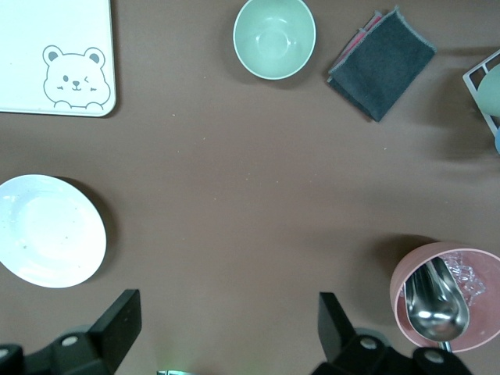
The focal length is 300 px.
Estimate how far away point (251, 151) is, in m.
0.537
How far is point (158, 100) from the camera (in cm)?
52.0
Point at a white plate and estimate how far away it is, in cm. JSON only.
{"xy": [52, 234], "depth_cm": 58.5}
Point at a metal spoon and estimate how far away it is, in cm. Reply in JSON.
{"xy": [436, 305], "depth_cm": 51.8}
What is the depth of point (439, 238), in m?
0.567
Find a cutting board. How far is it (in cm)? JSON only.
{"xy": [56, 42], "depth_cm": 49.8}
